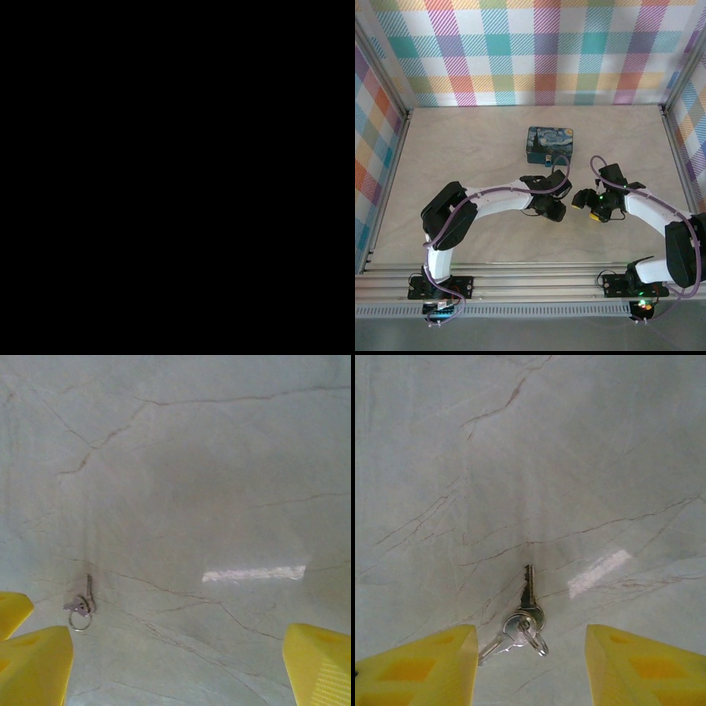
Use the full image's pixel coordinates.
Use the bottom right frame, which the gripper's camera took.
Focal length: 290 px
How far does the key located at (528, 599) lie from the point of view of this shot, in cm?
=> 11.9 cm or so.
Is pixel (675, 658) farther from the camera than pixel (538, 694), or is it the other way around?
=> Pixel (538, 694), by depth.
Let me know the depth of pixel (409, 540). Measure in cm.
=> Around 10.8 cm.
How far into the scene is pixel (593, 393), counting from the camera, in cm?
=> I'd say 11.2 cm.
is pixel (588, 622) closer than 6 cm to the camera
Answer yes or no.
=> no
what is distance of pixel (363, 472) to the camera
Measure in cm.
=> 10.2 cm, roughly.
Tell me how far it is between pixel (409, 540) and the key located at (528, 599). Measure in cm.
=> Somewhere around 5.3 cm.
